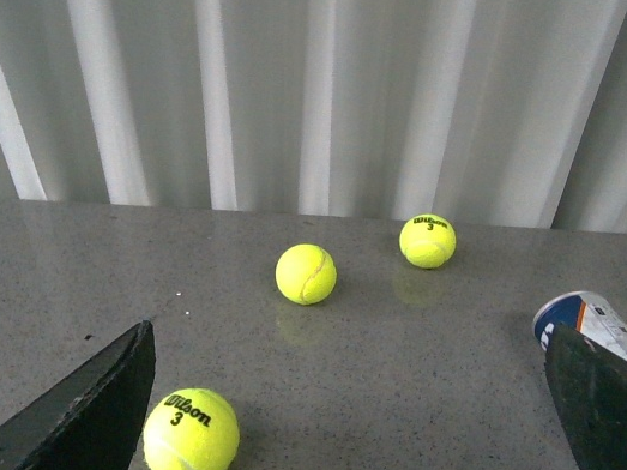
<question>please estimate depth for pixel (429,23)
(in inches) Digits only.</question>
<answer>23.3</answer>
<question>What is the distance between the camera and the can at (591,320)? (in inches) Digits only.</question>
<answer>15.3</answer>
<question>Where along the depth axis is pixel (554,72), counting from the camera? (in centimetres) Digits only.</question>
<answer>61.7</answer>
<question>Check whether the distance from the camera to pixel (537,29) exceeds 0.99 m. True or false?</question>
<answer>false</answer>
